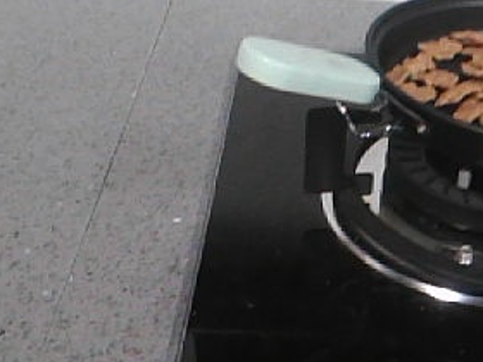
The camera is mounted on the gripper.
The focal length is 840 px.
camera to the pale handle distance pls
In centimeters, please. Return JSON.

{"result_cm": 33.0}

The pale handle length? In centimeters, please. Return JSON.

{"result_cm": 6.1}

